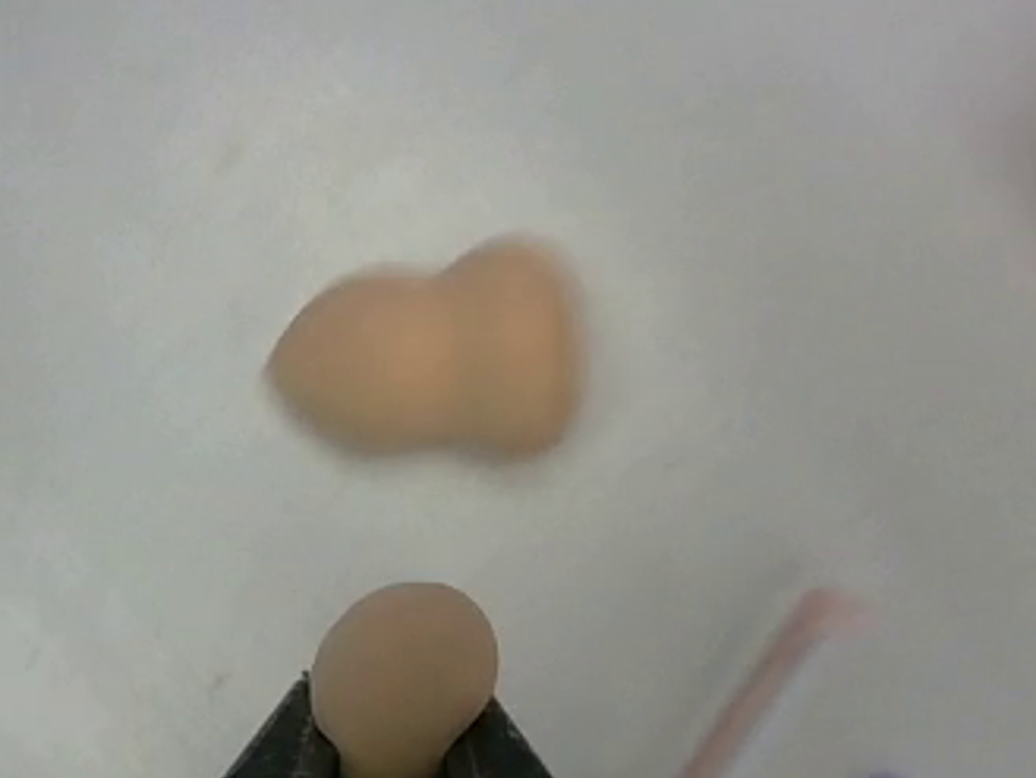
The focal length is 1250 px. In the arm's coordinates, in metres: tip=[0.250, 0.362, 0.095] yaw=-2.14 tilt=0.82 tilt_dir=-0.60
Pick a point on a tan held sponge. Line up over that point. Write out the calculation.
Tan held sponge: pixel (404, 656)
Going straight down, the gripper lands at: (392, 707)
Error right in the picture ≈ 0.001 m
Error up in the picture ≈ 0.010 m
Picture right, in the arm's axes = (cos(yaw), sin(yaw)) = (cos(-2.14), sin(-2.14)) = (-0.539, -0.842)
Picture up, in the arm's axes = (-sin(yaw), cos(yaw)) = (0.842, -0.539)
Move = error right · picture right + error up · picture up = 0.001 · (-0.539, -0.842) + 0.010 · (0.842, -0.539) = (0.008, -0.006) m
Goal = tip + move = (0.250, 0.362) + (0.008, -0.006) = (0.258, 0.356) m
Distance to move = √(0.008² + (-0.006)²) = 0.010 m
Lined up already (within 0.02 m)? 0.010 < 0.02, so yes
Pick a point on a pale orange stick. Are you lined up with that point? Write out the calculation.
Pale orange stick: pixel (751, 710)
Going straight down, the gripper lands at: (392, 707)
Error right in the picture ≈ 0.073 m
Error up in the picture ≈ -0.017 m
Picture right, in the arm's axes = (cos(yaw), sin(yaw)) = (cos(-2.14), sin(-2.14)) = (-0.539, -0.842)
Picture up, in the arm's axes = (-sin(yaw), cos(yaw)) = (0.842, -0.539)
Move = error right · picture right + error up · picture up = 0.073 · (-0.539, -0.842) + (-0.017) · (0.842, -0.539) = (-0.054, -0.052) m
Goal = tip + move = (0.250, 0.362) + (-0.054, -0.052) = (0.196, 0.310) m
Distance to move = √((-0.054)² + (-0.052)²) = 0.075 m
Lined up (within 0.02 m)? 0.075 ≥ 0.02, so no
